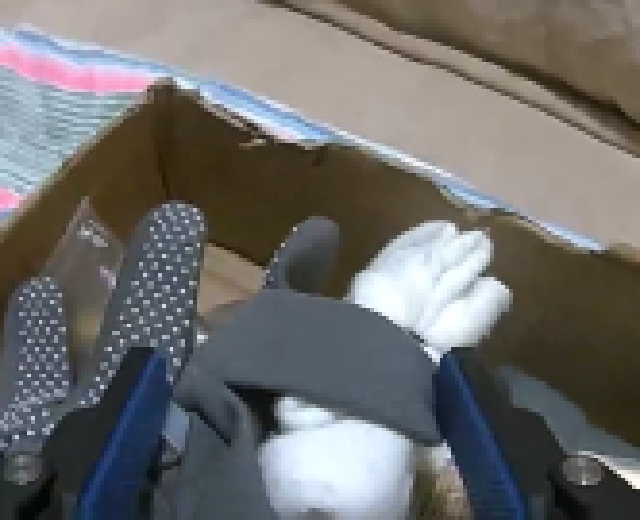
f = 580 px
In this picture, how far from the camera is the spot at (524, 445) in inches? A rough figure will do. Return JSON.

{"value_in": 3}

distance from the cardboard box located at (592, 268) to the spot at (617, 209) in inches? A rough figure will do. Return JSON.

{"value_in": 7}

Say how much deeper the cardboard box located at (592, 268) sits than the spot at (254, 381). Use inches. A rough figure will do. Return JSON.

{"value_in": 1}

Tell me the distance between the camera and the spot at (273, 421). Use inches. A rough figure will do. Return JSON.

{"value_in": 5}

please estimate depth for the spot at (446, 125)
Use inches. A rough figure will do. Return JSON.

{"value_in": 13}

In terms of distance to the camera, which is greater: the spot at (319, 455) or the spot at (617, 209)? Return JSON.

{"value": "spot at (617, 209)"}

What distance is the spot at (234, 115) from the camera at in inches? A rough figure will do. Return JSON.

{"value_in": 7}

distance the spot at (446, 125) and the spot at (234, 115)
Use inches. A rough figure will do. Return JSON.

{"value_in": 7}

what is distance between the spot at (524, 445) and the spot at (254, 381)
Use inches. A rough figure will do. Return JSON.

{"value_in": 2}

